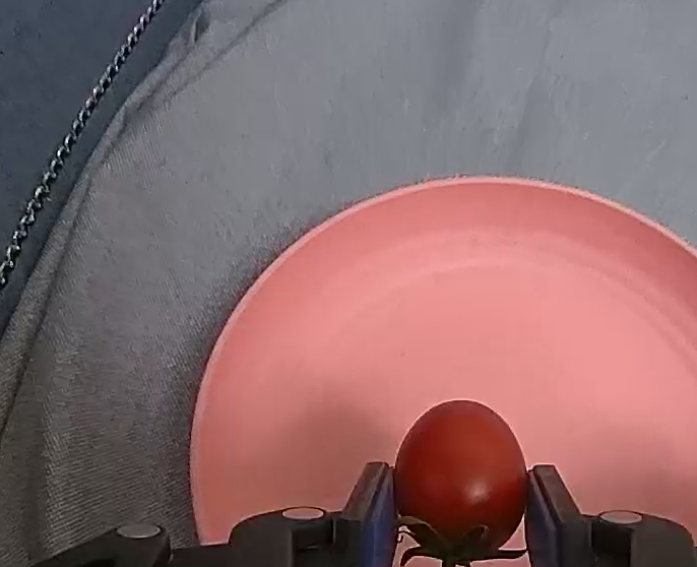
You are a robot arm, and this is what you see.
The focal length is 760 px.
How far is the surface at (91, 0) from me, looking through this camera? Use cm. 24.9
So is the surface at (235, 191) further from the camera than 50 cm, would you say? no
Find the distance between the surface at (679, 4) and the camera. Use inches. 14.2
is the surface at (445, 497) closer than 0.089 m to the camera no
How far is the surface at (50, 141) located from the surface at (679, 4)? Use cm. 31.9
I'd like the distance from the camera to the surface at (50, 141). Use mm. 245
